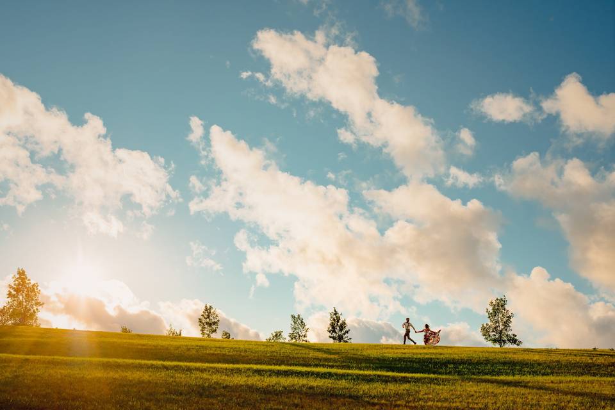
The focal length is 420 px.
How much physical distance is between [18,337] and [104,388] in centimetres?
2634

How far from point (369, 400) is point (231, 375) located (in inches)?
352

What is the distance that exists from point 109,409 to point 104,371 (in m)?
8.01

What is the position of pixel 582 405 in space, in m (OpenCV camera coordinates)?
(13.00, 9.46, 20.03)

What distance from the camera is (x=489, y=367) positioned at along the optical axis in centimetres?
3162

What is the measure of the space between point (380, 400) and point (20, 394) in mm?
16363

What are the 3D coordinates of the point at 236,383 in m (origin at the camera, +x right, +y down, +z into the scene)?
(-3.81, 9.50, 22.58)

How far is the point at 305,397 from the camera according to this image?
66.4 feet

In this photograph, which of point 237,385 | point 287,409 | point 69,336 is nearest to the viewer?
point 287,409

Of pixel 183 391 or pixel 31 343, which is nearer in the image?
pixel 183 391

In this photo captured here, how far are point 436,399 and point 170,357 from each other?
21.1 meters

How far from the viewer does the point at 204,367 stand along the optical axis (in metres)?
27.0

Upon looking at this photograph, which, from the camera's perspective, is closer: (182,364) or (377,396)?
(377,396)

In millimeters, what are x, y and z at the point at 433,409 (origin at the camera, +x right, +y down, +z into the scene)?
(5588, 9085, 18812)

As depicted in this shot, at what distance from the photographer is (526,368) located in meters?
31.5

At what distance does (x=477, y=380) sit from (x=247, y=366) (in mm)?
14761

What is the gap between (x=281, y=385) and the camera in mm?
22328

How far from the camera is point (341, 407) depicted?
18812 millimetres

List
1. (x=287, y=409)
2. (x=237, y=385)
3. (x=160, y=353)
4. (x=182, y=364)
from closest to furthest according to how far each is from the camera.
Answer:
1. (x=287, y=409)
2. (x=237, y=385)
3. (x=182, y=364)
4. (x=160, y=353)

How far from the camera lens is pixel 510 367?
1251 inches

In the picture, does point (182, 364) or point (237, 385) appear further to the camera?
point (182, 364)

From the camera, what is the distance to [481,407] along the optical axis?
763 inches

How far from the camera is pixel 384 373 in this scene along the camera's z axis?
90.0ft
